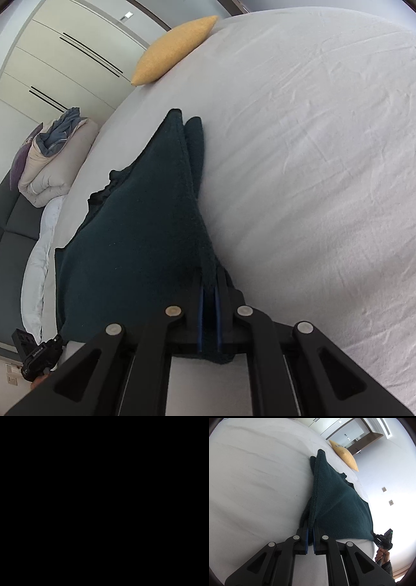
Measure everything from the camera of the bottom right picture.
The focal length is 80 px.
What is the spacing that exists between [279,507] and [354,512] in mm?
221

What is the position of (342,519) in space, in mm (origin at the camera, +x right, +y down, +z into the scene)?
(80, 41, 180)

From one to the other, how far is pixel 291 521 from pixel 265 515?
42 millimetres

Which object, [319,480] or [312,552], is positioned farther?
[319,480]

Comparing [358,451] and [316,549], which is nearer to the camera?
[316,549]

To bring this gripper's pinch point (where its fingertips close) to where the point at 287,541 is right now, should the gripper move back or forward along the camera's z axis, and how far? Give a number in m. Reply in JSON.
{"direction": "back", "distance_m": 0.060}

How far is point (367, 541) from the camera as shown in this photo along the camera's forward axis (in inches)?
10.45

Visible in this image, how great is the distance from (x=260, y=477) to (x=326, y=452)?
499 mm

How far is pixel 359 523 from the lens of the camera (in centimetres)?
22.8

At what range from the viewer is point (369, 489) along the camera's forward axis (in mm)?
1421

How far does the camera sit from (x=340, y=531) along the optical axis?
0.533 feet

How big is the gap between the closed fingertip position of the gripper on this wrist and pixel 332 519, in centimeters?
5.6

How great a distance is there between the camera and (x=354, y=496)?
10.42 inches

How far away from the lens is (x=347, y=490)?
235 millimetres

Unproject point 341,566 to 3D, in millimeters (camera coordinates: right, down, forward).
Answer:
(24, 47, 42)

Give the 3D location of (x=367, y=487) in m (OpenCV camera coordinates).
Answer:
(1.305, -0.342, 1.479)

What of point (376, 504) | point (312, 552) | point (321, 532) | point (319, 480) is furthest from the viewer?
point (376, 504)

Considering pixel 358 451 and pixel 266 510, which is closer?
pixel 266 510

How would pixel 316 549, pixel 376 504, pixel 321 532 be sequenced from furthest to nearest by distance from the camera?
pixel 376 504 > pixel 321 532 > pixel 316 549

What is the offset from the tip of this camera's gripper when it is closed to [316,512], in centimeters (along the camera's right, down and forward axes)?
(1.2, -1.8, 0.7)

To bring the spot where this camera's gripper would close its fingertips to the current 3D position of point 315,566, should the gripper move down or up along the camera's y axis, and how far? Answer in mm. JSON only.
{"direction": "down", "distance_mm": 82}

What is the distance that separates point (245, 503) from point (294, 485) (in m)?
0.101

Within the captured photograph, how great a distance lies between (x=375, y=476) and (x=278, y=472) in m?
2.053

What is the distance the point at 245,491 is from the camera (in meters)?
0.089

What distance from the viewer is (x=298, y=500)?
15.0 cm

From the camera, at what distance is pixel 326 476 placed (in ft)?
0.626

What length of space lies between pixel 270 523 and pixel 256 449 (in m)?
0.170
